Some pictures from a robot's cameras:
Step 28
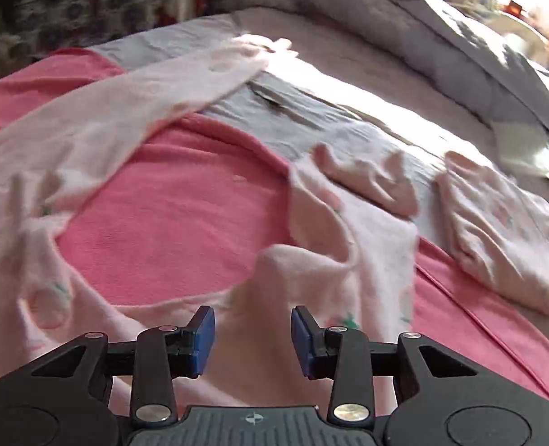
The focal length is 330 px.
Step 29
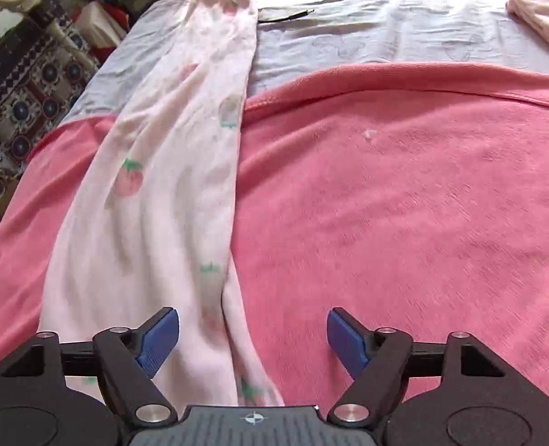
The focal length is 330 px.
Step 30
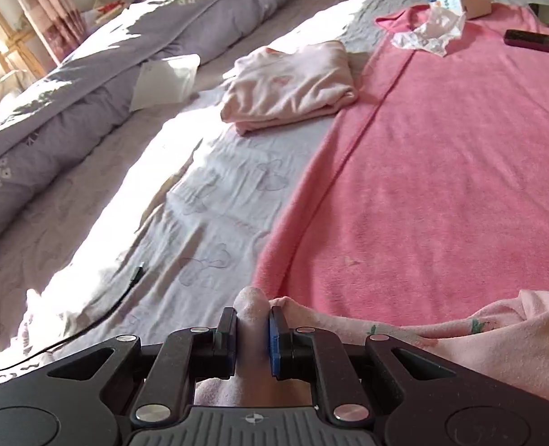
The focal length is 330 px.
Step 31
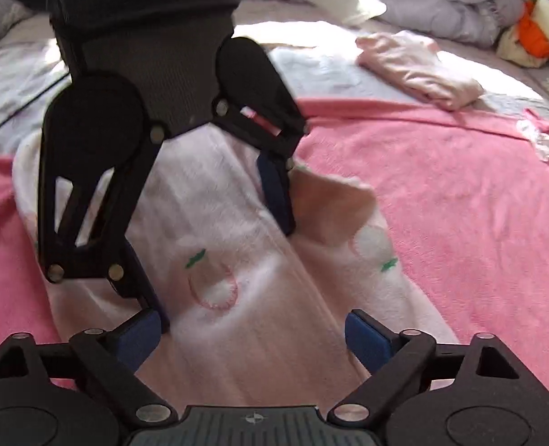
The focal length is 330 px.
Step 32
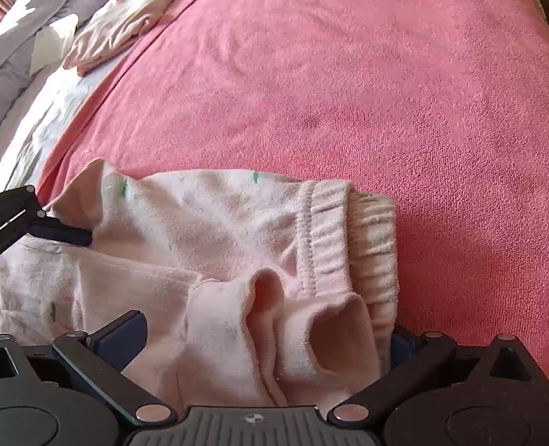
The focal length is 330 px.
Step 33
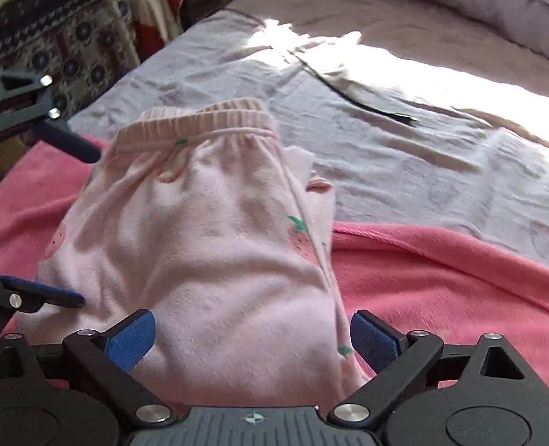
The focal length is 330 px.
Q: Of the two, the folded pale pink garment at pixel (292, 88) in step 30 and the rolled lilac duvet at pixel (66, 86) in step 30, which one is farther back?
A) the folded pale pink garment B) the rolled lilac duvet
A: B) the rolled lilac duvet
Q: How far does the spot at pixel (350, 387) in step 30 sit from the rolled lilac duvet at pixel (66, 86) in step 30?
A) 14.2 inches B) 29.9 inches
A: B) 29.9 inches
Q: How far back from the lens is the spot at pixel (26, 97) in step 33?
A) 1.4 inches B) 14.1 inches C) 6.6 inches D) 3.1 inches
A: C) 6.6 inches
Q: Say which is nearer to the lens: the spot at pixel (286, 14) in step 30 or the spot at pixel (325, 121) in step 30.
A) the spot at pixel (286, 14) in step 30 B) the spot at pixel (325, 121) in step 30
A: B) the spot at pixel (325, 121) in step 30
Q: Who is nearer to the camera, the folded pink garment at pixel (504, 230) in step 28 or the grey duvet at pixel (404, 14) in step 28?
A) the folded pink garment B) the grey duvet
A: A) the folded pink garment
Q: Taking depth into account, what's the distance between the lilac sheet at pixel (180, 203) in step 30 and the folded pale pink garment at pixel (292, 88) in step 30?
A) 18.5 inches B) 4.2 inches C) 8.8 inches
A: C) 8.8 inches
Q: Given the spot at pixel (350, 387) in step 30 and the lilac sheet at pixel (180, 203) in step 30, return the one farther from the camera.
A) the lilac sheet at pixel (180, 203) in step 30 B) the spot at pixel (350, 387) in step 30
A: A) the lilac sheet at pixel (180, 203) in step 30
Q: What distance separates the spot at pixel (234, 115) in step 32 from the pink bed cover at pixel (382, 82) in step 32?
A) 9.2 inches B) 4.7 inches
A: B) 4.7 inches
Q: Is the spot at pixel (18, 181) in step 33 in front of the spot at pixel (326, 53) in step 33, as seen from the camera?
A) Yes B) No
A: A) Yes
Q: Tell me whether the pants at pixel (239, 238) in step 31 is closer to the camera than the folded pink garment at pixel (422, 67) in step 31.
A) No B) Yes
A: B) Yes
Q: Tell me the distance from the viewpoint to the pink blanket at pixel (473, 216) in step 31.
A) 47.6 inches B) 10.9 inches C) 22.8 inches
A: B) 10.9 inches
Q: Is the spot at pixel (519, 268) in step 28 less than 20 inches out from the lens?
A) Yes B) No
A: A) Yes
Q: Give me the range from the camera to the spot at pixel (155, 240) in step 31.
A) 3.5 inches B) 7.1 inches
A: B) 7.1 inches
